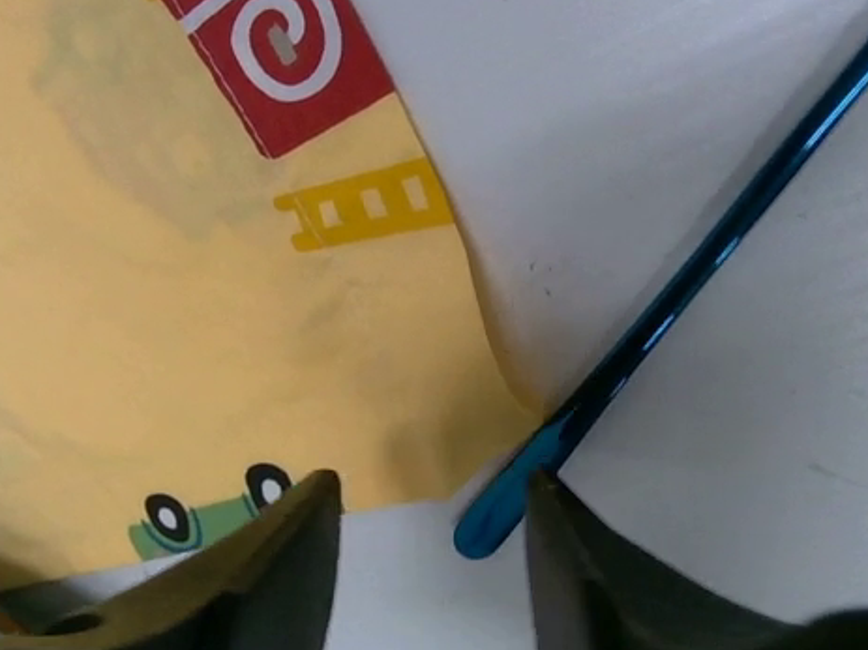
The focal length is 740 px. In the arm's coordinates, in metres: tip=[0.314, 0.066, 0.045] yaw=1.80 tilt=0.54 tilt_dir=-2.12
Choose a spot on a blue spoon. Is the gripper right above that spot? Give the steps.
Blue spoon: pixel (497, 510)
Going straight down, the gripper lands at: (469, 432)
Error right in the image ~ 0.007 m
Error up in the image ~ -0.020 m
Image right, in the arm's axes = (cos(yaw), sin(yaw)) = (cos(1.80), sin(1.80)) = (-0.227, 0.974)
Image up, in the arm's axes = (-sin(yaw), cos(yaw)) = (-0.974, -0.227)
Move = error right * image right + error up * image up = 0.007 * (-0.227, 0.974) + (-0.020) * (-0.974, -0.227) = (0.018, 0.011) m
Goal = tip + move = (0.314, 0.066) + (0.018, 0.011) = (0.332, 0.077) m
Distance to move = sqrt(0.018**2 + 0.011**2) = 0.021 m
Lined up (within 0.02 m)? 0.021 >= 0.02, so no
